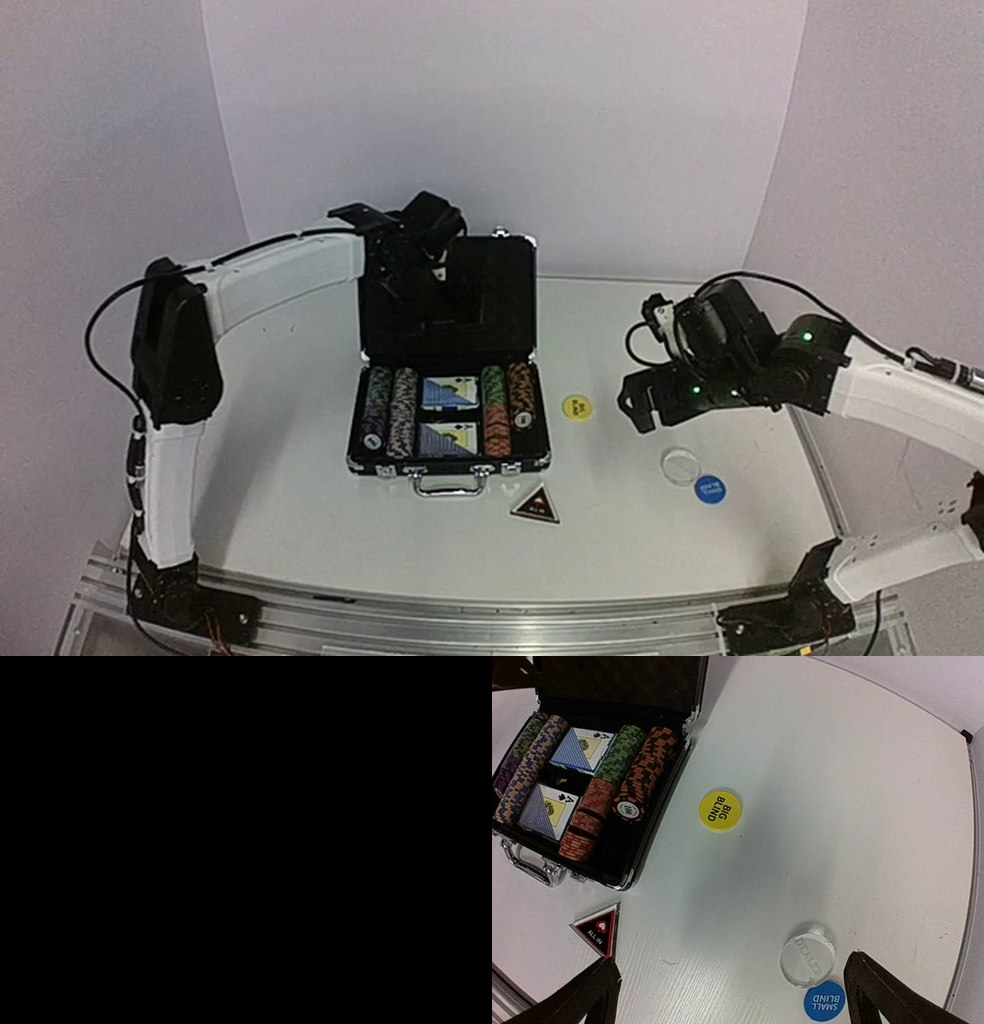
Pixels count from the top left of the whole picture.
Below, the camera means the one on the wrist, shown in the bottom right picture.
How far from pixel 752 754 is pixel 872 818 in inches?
7.15

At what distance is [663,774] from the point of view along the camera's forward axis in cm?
29.3

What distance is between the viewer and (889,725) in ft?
1.203

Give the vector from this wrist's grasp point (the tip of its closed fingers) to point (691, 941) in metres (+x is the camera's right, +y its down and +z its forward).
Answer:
(-0.044, 0.057, 0.176)

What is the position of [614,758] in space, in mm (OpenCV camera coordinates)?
(-139, -96, 279)

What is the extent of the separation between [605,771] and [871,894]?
347mm

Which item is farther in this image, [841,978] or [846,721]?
[846,721]

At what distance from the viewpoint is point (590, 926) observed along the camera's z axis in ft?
0.862

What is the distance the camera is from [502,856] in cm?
28.7

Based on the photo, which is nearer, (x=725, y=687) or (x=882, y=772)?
(x=882, y=772)

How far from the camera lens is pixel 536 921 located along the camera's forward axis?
0.265 metres

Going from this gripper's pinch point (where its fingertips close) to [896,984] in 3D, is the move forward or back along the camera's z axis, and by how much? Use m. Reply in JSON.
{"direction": "back", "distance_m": 0.029}

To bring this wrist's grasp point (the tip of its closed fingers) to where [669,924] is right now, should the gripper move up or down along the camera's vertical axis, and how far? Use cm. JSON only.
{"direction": "down", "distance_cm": 3.9}

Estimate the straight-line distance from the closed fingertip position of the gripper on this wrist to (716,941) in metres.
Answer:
0.186

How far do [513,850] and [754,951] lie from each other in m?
0.343

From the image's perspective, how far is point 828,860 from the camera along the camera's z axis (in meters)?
0.298

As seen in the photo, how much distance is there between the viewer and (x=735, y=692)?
37.2 cm

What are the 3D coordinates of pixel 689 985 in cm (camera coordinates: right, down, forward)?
(-4.7, 15.7, 25.5)

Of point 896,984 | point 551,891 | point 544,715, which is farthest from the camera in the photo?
point 544,715

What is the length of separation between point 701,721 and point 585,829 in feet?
0.717

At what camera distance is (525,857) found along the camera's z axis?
28.7 cm

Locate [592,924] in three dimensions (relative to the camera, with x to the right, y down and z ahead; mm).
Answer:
(-160, 97, 263)

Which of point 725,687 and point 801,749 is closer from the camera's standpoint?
point 801,749

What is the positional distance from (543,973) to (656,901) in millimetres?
188

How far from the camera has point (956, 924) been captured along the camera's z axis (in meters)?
0.273

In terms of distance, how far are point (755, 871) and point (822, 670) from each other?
39.2 cm

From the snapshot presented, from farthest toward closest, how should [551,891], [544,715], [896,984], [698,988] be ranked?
[544,715]
[551,891]
[698,988]
[896,984]
